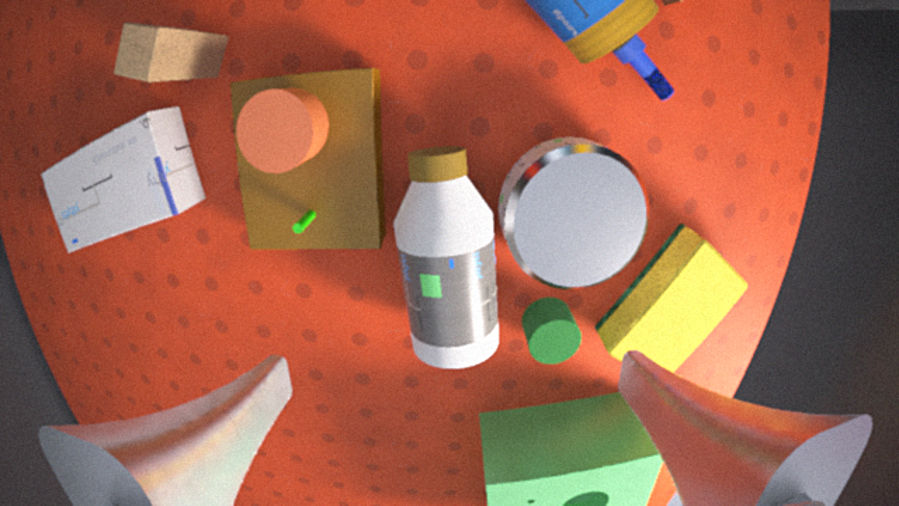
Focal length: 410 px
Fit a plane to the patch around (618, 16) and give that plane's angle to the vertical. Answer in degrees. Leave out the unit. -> 80
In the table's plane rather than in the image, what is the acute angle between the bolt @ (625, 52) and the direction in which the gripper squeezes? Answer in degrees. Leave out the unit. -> 43
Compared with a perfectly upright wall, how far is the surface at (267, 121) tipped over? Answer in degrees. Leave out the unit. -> 90
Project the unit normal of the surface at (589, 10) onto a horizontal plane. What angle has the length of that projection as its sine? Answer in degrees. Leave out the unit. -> 31
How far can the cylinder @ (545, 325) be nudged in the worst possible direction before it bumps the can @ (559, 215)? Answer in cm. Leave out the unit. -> 2
